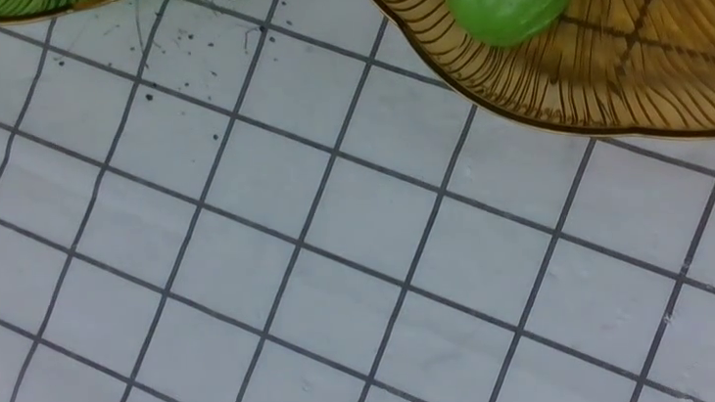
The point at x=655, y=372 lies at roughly 323 millimetres from the camera.
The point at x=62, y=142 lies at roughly 404 millimetres from the camera.
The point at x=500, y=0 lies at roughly 318 millimetres from the camera.
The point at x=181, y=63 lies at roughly 394 millimetres from the camera.
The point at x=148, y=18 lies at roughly 401 millimetres from the camera.
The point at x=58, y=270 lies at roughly 396 millimetres from the camera.
